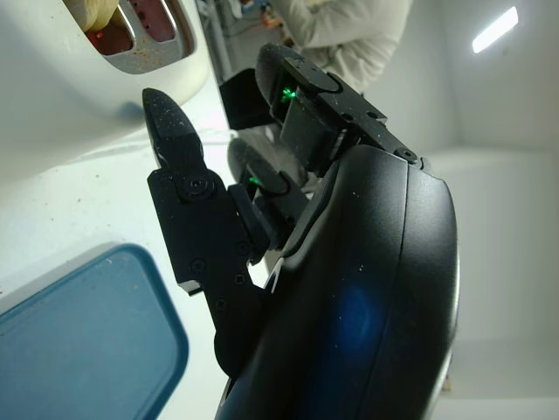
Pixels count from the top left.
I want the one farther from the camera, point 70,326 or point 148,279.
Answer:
point 148,279
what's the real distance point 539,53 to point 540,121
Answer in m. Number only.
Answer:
0.61
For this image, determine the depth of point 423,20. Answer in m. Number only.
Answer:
2.83
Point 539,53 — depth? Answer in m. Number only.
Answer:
2.27
